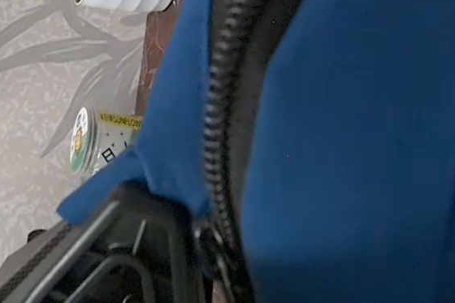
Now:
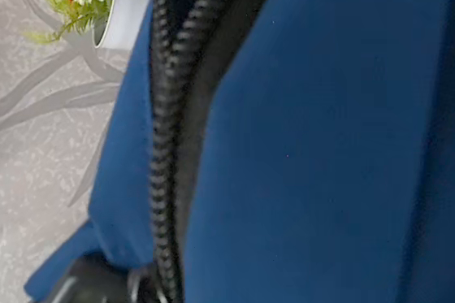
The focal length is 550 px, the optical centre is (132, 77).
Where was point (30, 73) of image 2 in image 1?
[8, 25]
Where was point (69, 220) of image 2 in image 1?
[41, 170]
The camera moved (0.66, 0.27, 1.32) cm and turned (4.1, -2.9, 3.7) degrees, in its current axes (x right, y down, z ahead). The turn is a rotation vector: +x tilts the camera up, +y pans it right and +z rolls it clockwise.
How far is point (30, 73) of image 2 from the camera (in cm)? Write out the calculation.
In image 1: (8, 25)
Lens distortion: small
With the camera's turn undone = (8, 25) rotated by (-4.1, 2.9, -3.7) degrees = (36, 72)
Shift in x = 36 − 30 = 6 px, too small to triangulate
Depth by eye ≈ 79.7 cm
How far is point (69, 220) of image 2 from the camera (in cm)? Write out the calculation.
In image 1: (41, 170)
Lens distortion: small, but non-square pixels can throw off triangulation
Depth by eye ≈ 76.8 cm
